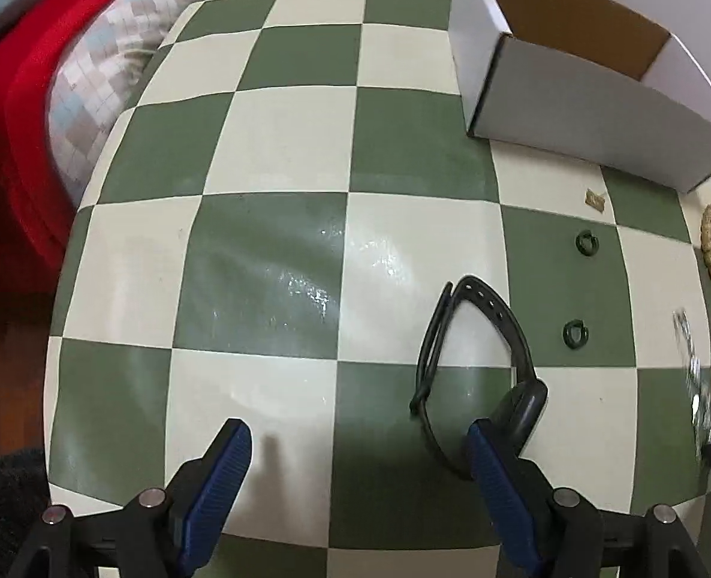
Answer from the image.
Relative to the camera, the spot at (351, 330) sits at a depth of 15.4 cm.
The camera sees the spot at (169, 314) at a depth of 15.7 cm.
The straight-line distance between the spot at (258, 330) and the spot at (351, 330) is 4.0 cm.
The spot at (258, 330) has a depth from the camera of 15.4 cm.
